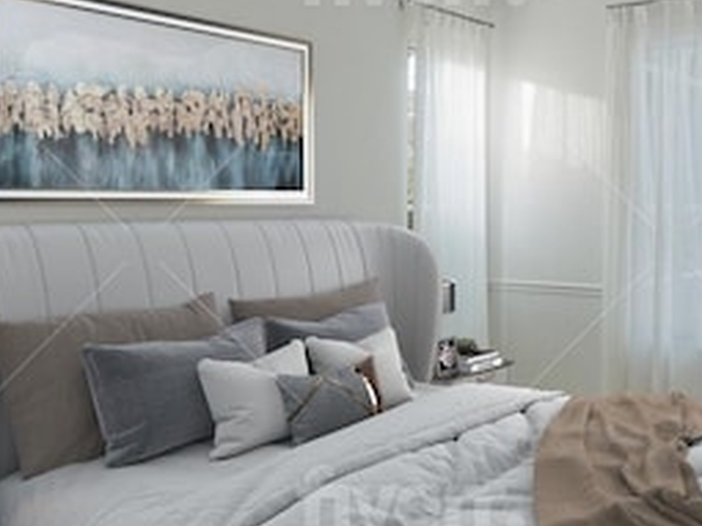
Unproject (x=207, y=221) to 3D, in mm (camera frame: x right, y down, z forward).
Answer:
(-570, -178, 3640)

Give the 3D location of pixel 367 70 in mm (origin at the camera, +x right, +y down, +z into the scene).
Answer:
(100, -1007, 4384)

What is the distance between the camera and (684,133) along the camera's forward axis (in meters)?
4.26

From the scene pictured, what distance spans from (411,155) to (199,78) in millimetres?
1396

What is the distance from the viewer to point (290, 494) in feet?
7.06

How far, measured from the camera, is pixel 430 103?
466 cm

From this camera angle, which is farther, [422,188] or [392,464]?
[422,188]

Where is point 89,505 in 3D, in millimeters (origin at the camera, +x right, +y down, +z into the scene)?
(-672, 638, 2436)

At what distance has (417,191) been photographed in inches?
184

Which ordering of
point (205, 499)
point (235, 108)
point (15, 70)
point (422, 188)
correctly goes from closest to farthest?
point (205, 499), point (15, 70), point (235, 108), point (422, 188)

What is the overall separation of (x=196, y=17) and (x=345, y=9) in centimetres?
91

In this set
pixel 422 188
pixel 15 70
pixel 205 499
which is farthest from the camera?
pixel 422 188

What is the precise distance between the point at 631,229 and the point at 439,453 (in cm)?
253

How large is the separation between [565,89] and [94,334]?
10.2ft

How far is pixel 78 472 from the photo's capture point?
8.78 feet

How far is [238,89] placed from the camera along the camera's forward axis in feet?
12.5

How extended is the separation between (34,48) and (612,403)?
2418 millimetres

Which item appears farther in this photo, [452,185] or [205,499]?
[452,185]

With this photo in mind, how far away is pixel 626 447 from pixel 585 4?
3161mm

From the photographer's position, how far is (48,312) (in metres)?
3.02

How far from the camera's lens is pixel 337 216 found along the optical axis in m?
4.29

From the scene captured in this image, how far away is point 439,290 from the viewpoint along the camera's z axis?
4.24 meters

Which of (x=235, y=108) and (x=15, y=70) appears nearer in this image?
(x=15, y=70)
